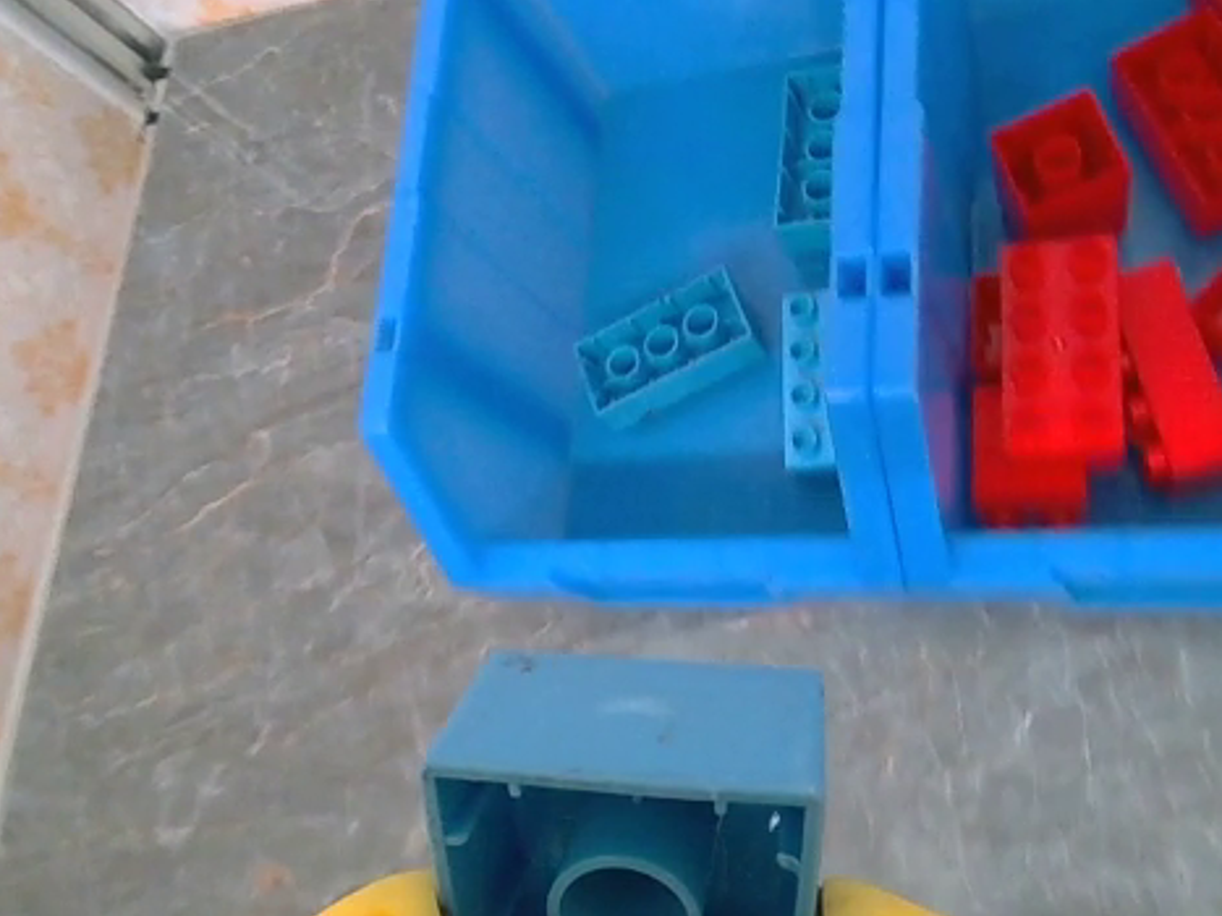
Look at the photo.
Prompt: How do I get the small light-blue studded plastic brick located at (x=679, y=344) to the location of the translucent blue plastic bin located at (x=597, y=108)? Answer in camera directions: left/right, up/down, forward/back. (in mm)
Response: 32 left, 111 up, 58 forward

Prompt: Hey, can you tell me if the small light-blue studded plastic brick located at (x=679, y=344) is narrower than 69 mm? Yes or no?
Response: yes

